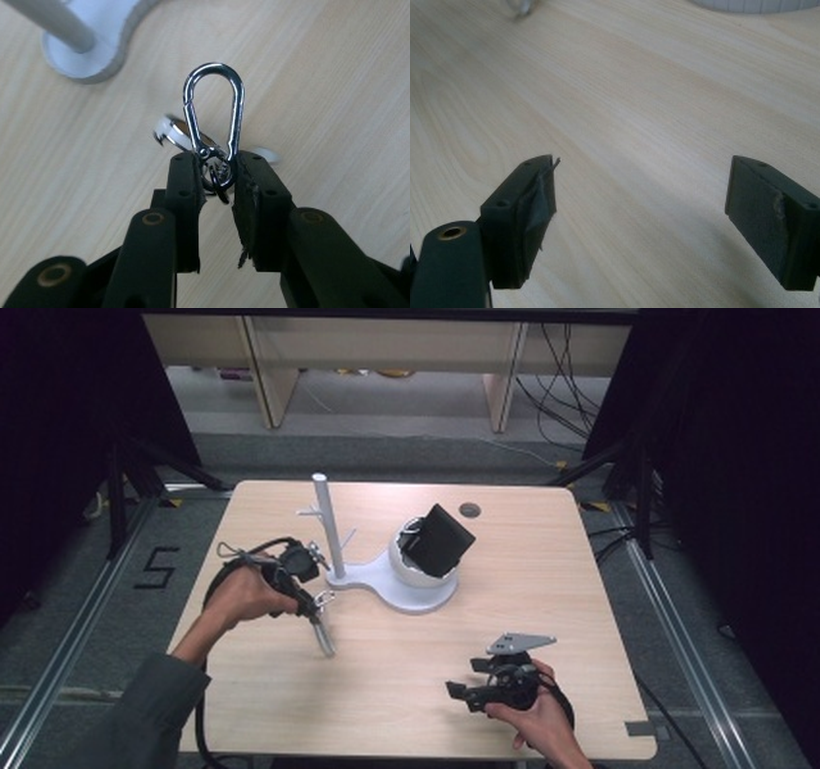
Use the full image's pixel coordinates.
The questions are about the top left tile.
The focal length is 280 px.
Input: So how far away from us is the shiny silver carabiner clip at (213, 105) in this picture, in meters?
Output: 0.207 meters
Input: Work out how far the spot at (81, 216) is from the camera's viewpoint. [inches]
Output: 8.4 inches
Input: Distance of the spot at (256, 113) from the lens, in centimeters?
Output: 20.7 centimeters
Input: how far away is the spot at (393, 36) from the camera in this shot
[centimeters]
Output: 20.3 centimeters
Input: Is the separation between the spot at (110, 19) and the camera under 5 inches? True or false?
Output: False
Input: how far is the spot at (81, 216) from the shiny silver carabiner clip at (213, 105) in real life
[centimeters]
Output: 13.3 centimeters
